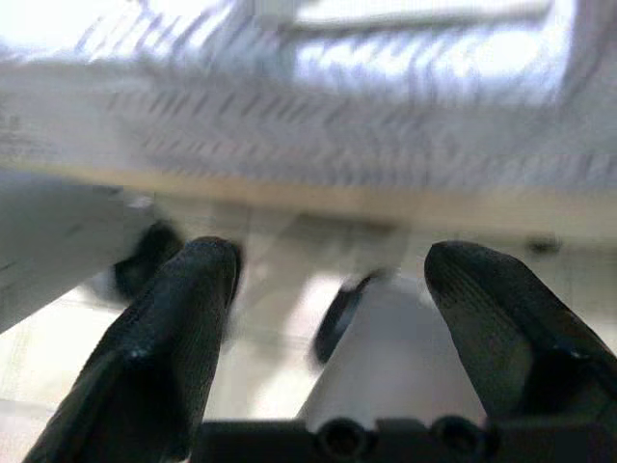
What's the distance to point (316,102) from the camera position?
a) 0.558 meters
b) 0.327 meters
b)
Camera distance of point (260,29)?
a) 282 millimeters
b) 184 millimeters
a)
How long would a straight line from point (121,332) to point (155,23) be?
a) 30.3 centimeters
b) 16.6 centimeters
a)
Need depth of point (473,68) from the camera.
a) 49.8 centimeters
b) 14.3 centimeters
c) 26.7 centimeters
c)
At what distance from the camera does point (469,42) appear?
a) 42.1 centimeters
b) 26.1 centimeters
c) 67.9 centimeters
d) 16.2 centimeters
b)
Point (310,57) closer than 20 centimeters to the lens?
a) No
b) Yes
a)
